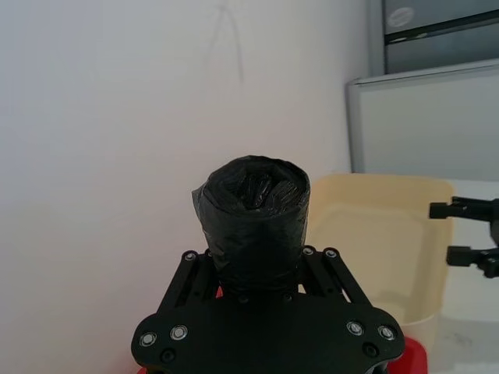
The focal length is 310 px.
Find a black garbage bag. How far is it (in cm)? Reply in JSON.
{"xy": [267, 218], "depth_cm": 10.4}
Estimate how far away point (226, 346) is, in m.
0.101
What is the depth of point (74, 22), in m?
0.265
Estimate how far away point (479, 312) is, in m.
0.371
